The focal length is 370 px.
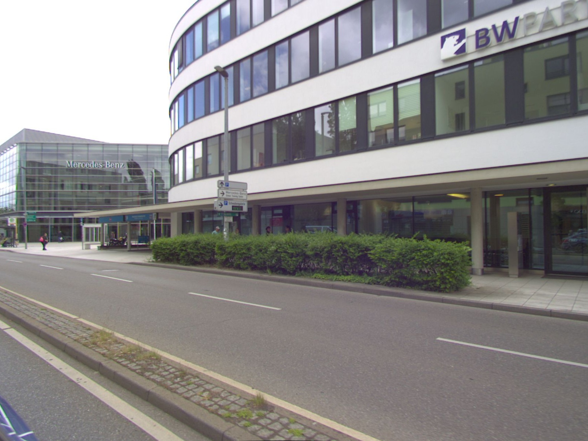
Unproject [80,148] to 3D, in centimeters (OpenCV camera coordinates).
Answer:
(-3583, -1178, 6080)

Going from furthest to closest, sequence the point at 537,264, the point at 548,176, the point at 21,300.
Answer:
the point at 537,264
the point at 548,176
the point at 21,300

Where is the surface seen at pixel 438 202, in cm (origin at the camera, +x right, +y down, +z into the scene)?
(616, -75, 1573)

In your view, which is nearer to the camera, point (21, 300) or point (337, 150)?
point (21, 300)

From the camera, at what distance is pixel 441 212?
37.8 m

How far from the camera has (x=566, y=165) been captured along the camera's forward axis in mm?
9202

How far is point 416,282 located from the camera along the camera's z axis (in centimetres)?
937

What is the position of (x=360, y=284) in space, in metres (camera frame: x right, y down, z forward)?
(1.92, 1.81, 10.62)

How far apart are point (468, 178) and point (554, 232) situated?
13.1 feet

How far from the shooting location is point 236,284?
12.5 meters

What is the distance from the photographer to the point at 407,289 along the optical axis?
960 centimetres

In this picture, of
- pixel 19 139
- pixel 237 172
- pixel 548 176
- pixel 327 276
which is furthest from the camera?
pixel 19 139

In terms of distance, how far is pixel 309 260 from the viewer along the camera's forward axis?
1136cm

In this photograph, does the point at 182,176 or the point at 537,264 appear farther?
the point at 182,176

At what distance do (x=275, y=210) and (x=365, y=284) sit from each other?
923cm

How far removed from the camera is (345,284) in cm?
1084

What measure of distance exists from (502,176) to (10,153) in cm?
7801

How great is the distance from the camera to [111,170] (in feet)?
201

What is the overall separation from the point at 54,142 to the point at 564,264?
8112 centimetres

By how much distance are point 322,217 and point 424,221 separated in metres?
15.2

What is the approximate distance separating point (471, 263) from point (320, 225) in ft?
137

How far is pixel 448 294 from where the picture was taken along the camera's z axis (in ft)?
28.9

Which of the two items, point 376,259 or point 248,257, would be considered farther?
point 248,257
